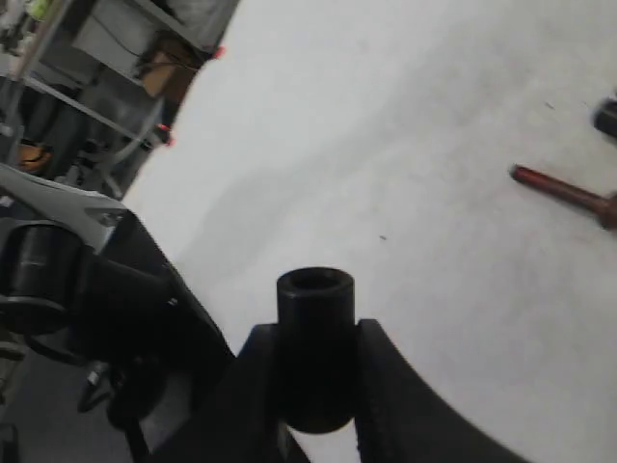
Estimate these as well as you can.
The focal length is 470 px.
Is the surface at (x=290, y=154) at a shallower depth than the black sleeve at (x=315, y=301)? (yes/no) no
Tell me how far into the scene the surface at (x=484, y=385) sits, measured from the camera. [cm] 26.2 cm
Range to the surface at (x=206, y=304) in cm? 47.5 cm
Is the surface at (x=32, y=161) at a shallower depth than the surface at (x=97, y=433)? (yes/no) no
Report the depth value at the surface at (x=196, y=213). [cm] 56.3 cm
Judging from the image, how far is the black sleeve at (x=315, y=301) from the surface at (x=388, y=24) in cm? 40.7 cm
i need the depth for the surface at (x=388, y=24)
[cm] 45.1 cm
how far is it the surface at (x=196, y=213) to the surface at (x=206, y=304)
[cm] 13.0 cm
